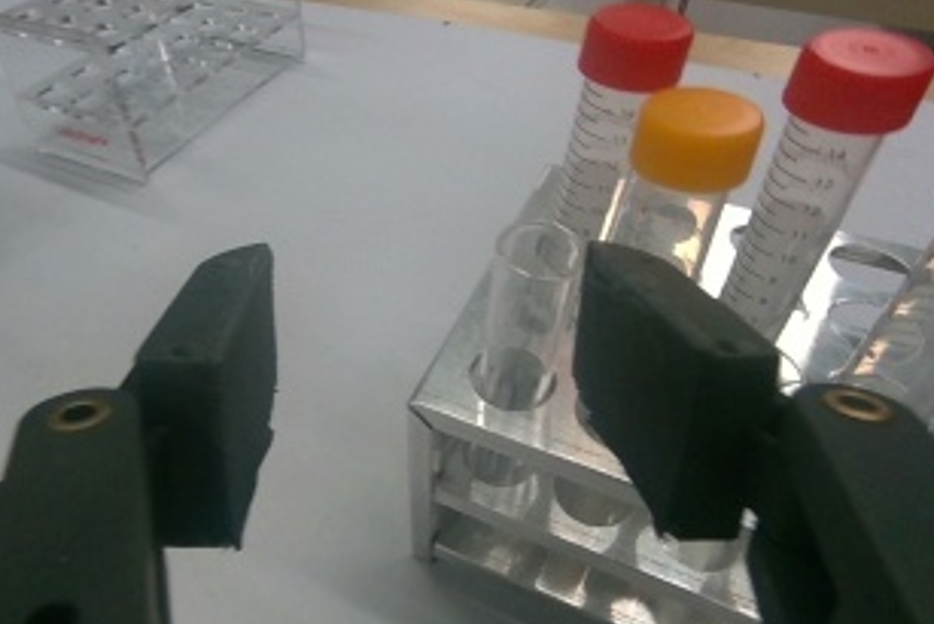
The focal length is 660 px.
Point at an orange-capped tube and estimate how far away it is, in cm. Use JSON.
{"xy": [695, 141], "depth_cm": 11.0}
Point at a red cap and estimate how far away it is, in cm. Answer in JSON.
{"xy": [865, 68], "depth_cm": 11.2}
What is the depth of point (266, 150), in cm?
35.2
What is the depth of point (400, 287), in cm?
27.4
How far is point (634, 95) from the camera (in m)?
0.134
